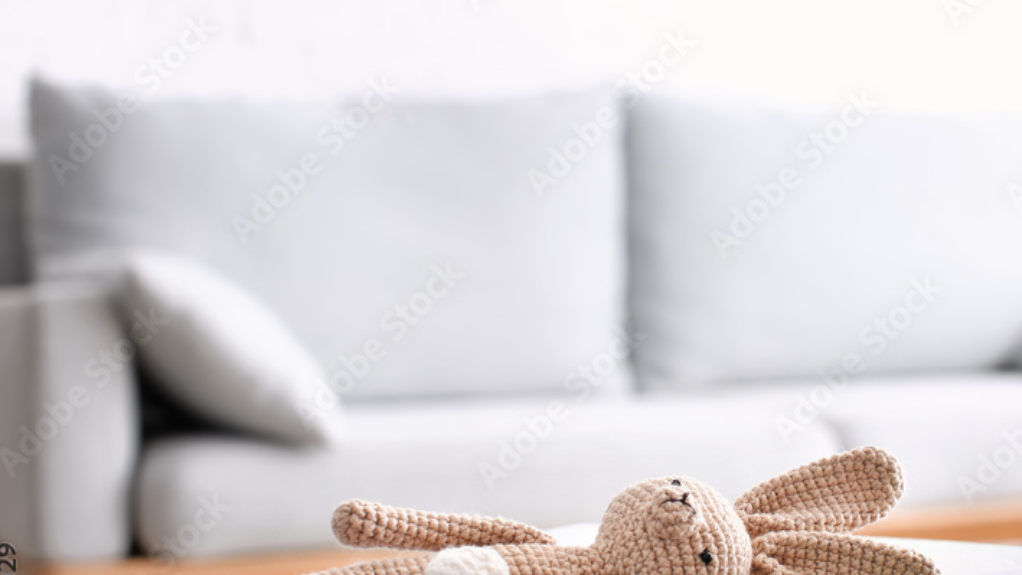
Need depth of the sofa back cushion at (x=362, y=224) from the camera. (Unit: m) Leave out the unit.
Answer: 2.00
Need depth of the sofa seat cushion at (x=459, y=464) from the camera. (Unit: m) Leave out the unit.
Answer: 1.59
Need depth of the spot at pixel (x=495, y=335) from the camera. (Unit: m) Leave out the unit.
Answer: 2.05
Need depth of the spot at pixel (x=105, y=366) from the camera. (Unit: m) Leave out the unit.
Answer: 1.52
